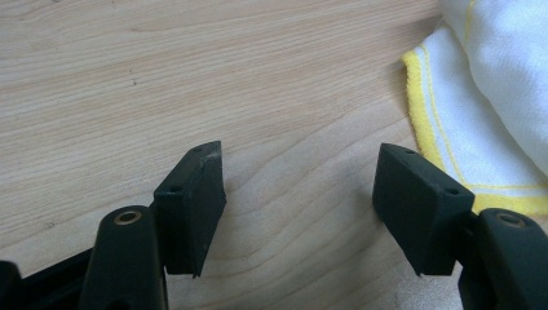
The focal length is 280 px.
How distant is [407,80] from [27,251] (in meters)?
0.165

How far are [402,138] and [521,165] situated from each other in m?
0.048

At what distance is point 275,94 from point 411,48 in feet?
0.257

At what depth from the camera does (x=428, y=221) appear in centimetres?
6.7

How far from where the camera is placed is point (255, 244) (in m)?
0.099

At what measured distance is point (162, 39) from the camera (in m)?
0.149

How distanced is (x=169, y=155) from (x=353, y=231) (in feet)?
0.256

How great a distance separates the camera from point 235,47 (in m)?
0.147

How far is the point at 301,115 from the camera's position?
12.6cm

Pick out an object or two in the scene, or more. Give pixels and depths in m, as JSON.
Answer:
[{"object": "cloth", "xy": [477, 97], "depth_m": 0.128}]

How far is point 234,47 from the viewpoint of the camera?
0.147 m

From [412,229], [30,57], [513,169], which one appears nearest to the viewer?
[412,229]

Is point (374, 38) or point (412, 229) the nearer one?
point (412, 229)

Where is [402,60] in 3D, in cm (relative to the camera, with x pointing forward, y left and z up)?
(13.2, -6.1, 4.5)

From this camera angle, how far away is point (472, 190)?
0.353ft

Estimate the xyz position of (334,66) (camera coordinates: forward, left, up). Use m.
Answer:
(0.140, -0.030, 0.045)

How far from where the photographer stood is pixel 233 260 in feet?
0.316

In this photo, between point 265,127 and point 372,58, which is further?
point 372,58
